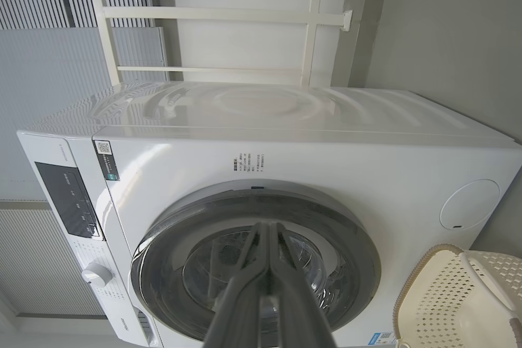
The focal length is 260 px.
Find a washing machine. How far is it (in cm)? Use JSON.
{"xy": [173, 162], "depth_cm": 37.6}
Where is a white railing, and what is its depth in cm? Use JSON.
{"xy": [314, 18], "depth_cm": 91.3}
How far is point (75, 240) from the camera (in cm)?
45.4
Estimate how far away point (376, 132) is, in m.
0.403
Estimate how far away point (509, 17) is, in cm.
42.5
